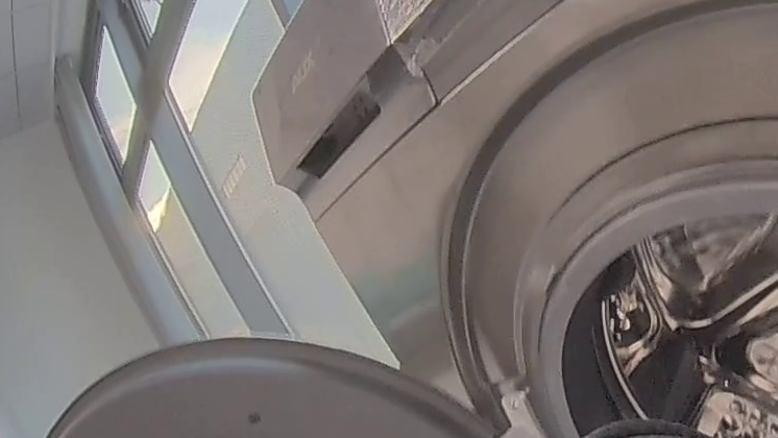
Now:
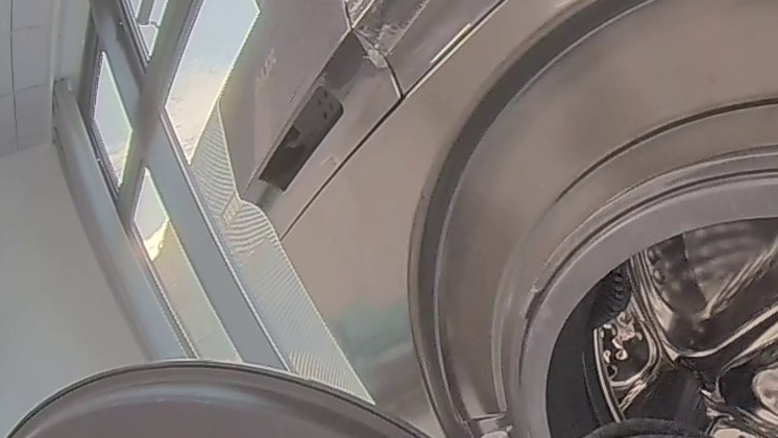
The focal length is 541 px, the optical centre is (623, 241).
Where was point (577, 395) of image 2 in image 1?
[587, 361]
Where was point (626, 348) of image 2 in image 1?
[629, 318]
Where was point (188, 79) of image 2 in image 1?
[190, 52]
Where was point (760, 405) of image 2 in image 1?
[754, 371]
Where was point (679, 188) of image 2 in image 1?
[677, 189]
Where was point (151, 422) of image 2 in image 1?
[206, 392]
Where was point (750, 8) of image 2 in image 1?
[738, 44]
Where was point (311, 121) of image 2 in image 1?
[348, 118]
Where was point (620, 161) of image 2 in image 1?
[627, 164]
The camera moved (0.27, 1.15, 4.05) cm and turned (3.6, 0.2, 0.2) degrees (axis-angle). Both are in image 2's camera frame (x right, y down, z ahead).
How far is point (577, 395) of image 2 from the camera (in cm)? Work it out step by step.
Same point in image 1: (587, 361)
Lens distortion: small
Without the rotation = (587, 361) rotated by (-3.6, -0.2, -0.2) degrees = (585, 397)
Parallax in x = 585 − 577 = 8 px, too small to triangulate
Estimated depth ≈ 32.3 cm
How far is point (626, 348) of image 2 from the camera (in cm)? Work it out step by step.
Same point in image 1: (629, 318)
Lens distortion: small
Without the rotation = (629, 318) rotated by (-3.6, -0.2, -0.2) degrees = (627, 353)
Parallax in y = 353 − 348 = 5 px, too small to triangulate
Estimated depth ≈ 59.0 cm
